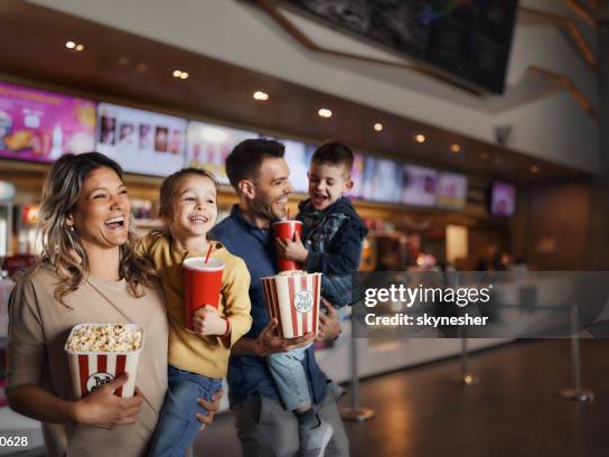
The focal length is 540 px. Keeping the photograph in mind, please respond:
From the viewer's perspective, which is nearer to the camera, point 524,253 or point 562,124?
point 562,124

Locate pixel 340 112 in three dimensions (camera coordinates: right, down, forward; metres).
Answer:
(0.36, -1.16, 5.44)

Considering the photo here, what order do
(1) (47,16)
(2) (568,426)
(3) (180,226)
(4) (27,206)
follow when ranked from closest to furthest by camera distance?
(3) (180,226)
(1) (47,16)
(2) (568,426)
(4) (27,206)

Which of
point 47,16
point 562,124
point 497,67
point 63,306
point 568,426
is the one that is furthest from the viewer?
point 562,124

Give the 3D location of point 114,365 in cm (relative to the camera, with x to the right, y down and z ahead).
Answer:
(-36, 26, 102)

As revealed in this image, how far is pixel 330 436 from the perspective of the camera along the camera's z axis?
159 centimetres

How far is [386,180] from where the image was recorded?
7.69m

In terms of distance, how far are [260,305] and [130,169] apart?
3812 mm

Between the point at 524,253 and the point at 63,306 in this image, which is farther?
the point at 524,253

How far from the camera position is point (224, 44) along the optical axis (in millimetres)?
3968

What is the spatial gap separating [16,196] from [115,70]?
171cm

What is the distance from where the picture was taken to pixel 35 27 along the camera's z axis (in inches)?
131

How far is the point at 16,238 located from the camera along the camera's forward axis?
194 inches

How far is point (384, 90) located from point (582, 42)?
16.9 ft

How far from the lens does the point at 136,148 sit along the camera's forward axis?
16.4 feet

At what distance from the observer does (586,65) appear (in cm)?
926

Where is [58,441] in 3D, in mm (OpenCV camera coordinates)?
(-525, 455, 1141)

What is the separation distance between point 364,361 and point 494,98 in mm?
3824

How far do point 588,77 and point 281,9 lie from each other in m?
7.15

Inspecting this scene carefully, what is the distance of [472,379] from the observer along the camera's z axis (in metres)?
5.49

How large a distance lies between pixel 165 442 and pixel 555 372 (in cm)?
570

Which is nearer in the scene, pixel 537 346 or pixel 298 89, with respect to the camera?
pixel 298 89

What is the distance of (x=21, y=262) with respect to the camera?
12.2 ft
